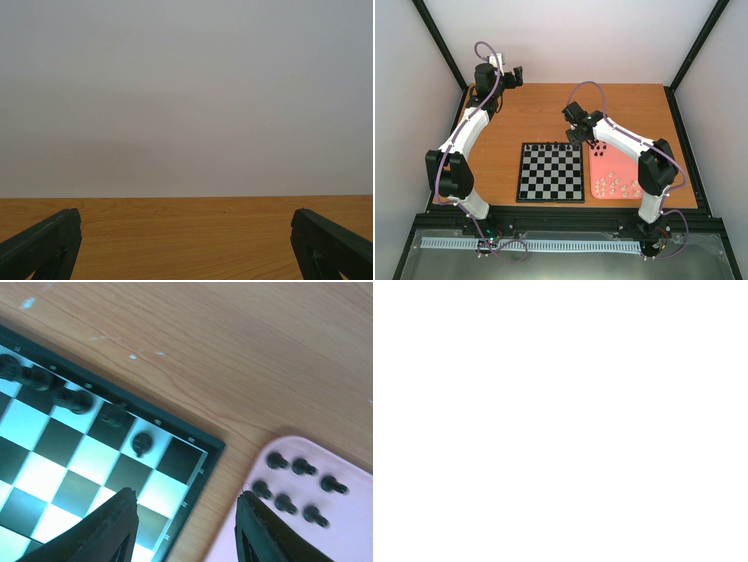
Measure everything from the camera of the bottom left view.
**Question:** how far left or right do the fingers have to go to be in line with the board near (59, 457)
Round it.
**Answer:** 11 centimetres to the left.

